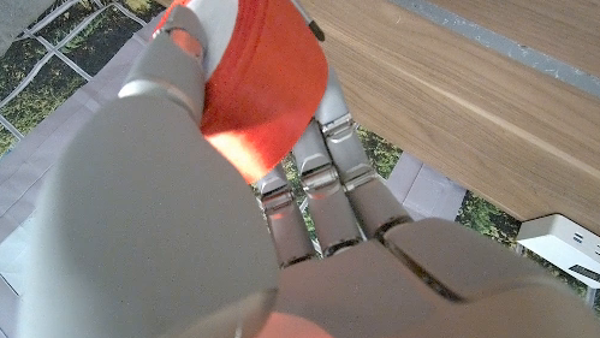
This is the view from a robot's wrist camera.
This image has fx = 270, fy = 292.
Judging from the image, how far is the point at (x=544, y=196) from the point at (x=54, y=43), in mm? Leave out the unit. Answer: 1113
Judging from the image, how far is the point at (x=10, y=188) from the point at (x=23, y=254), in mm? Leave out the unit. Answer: 149
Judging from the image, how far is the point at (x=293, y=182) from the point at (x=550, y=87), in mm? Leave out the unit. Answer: 388
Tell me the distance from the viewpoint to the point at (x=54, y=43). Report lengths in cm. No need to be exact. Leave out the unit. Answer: 63
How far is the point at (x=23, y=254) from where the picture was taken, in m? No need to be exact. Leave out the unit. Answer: 0.44
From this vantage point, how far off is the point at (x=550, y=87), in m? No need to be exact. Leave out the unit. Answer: 0.41
